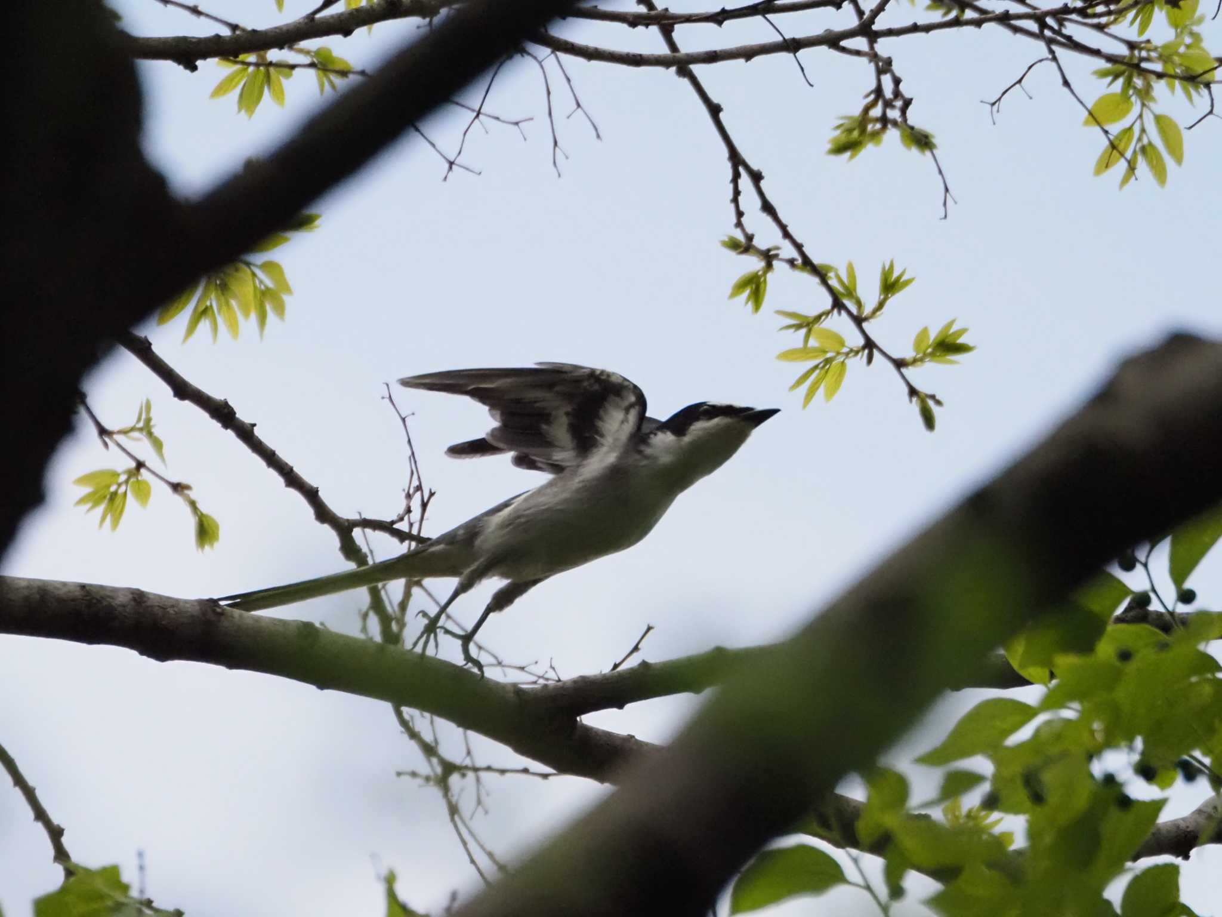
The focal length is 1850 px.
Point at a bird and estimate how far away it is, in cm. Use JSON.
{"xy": [576, 495], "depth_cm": 58.6}
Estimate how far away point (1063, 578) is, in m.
0.268
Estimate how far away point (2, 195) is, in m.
0.276
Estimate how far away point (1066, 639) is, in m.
0.322
